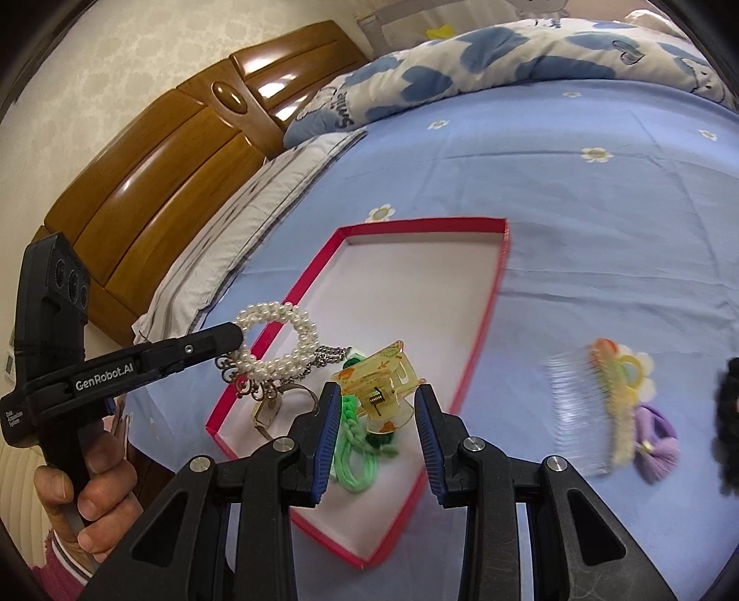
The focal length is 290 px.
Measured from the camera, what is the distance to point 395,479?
0.163m

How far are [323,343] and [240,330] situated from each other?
105 mm

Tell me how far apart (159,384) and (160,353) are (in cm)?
42.2

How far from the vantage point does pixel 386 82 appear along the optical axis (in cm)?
59.9

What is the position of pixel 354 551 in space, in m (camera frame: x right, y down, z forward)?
(-0.014, 0.153, 0.139)

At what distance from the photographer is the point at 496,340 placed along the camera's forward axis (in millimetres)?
193

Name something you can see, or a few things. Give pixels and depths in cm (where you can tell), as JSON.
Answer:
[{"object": "clear hair comb", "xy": [582, 411]}, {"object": "green cord", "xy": [353, 455]}, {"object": "red-rimmed tray", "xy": [500, 258]}, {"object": "wooden headboard", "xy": [161, 184], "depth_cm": 62.9}, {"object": "blue floral bedsheet", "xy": [577, 222], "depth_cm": 21.0}, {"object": "pearl bracelet", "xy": [276, 340]}]

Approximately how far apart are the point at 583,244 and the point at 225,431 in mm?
388

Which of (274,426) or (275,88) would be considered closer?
(274,426)

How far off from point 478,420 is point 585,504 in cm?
11.9

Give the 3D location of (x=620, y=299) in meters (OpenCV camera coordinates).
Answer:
(0.183, -0.014, 0.154)

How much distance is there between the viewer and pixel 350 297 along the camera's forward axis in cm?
29.5

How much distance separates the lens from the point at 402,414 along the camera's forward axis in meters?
0.132

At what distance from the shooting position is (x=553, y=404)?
146 millimetres

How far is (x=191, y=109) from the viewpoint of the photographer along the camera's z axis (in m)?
0.623

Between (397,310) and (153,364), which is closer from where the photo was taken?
(153,364)

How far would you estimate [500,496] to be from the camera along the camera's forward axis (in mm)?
56

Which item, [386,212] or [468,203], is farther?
[386,212]
